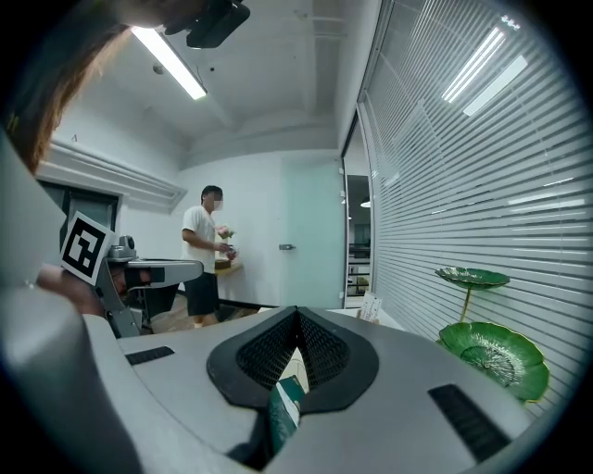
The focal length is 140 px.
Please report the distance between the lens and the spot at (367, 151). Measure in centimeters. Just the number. 95
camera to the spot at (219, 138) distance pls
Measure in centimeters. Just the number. 228
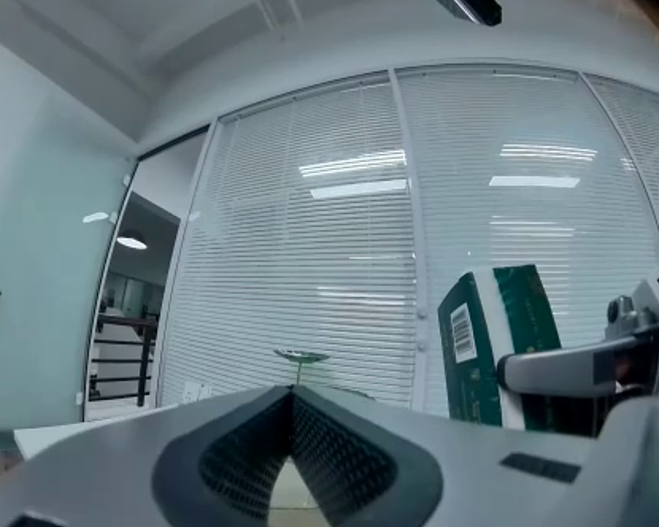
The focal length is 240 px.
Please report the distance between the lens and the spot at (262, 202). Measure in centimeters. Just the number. 109
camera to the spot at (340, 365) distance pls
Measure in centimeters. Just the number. 78
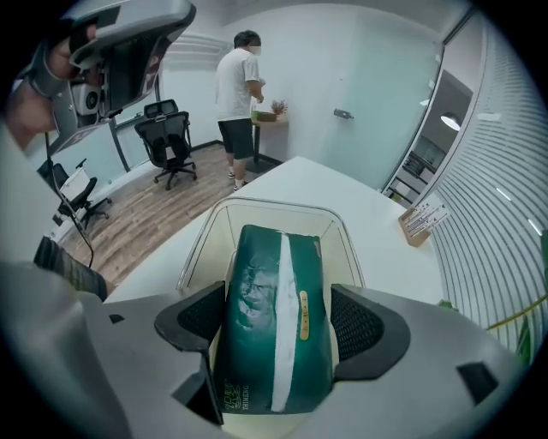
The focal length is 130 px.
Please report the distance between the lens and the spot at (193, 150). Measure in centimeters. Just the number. 226
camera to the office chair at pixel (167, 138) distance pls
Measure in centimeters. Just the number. 101
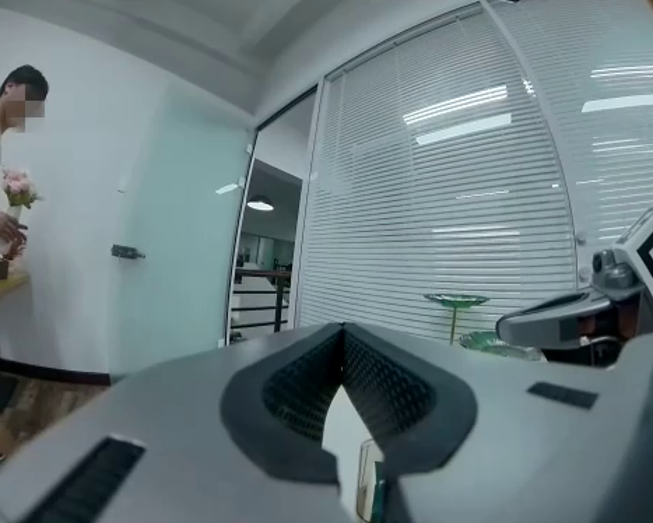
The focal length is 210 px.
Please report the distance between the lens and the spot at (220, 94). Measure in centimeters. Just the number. 158
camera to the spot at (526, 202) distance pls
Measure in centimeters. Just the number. 47
